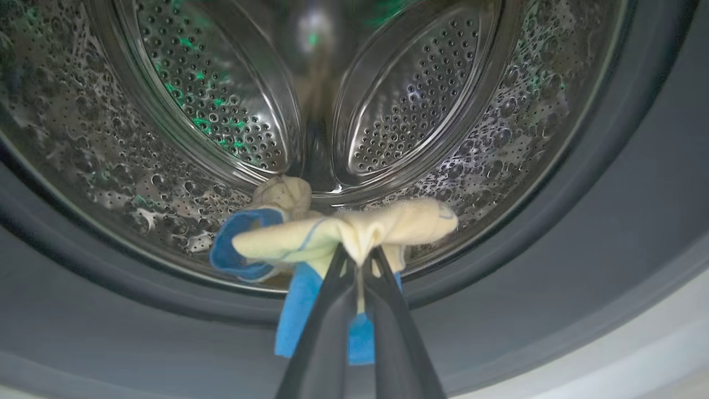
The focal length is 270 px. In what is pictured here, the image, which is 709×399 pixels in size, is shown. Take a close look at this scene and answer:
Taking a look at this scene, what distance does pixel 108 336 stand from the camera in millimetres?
135

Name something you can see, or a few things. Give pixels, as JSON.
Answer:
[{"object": "perforated steel drum", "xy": [416, 111]}]

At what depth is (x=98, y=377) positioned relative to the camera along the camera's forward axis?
4.61 inches

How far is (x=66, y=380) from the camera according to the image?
11.1 cm
